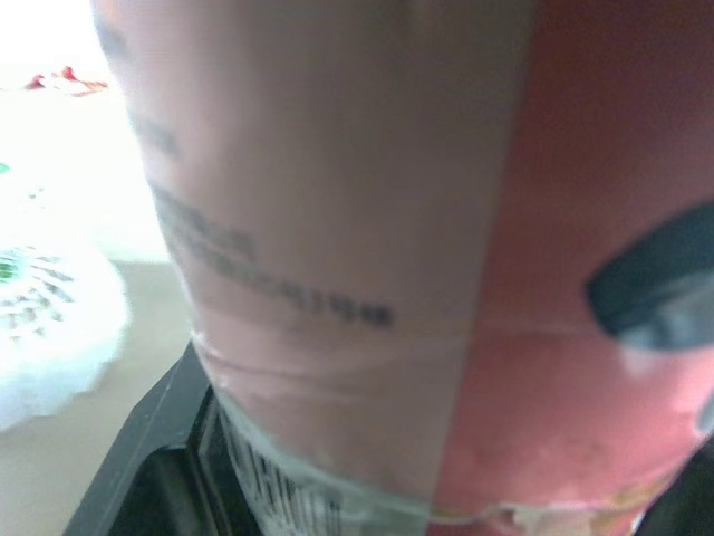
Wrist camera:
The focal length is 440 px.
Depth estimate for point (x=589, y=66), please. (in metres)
0.041 m
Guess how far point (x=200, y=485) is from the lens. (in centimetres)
6.2 cm
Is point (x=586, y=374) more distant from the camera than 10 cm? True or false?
False
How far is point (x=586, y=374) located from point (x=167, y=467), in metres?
0.057 m
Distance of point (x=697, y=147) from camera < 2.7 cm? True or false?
False
